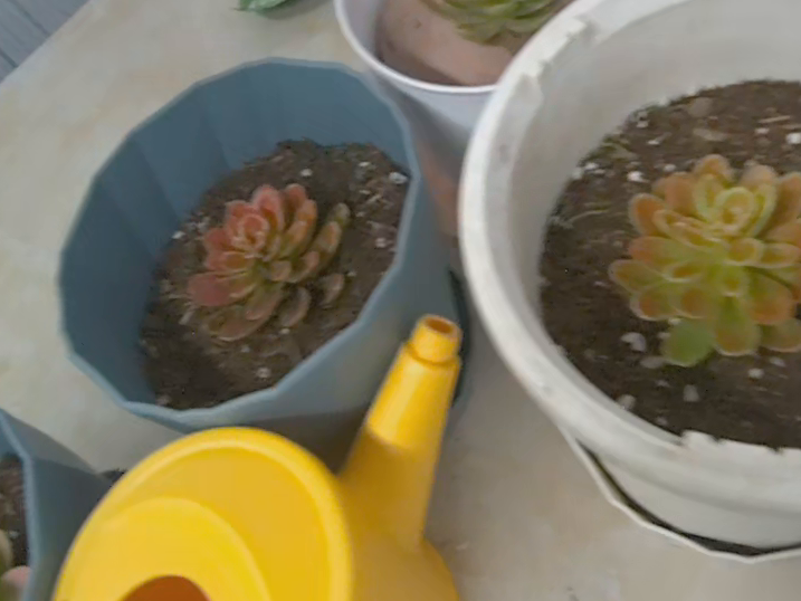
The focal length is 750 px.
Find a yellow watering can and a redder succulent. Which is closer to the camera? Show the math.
Yellow watering can: pixel (258, 573), depth ≈ 20.0 cm
Redder succulent: pixel (266, 275), depth ≈ 27.1 cm
Depths: 20.0 < 27.1
Closer: yellow watering can
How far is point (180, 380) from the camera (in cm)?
27.2
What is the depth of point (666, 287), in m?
0.220
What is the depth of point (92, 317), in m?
0.274
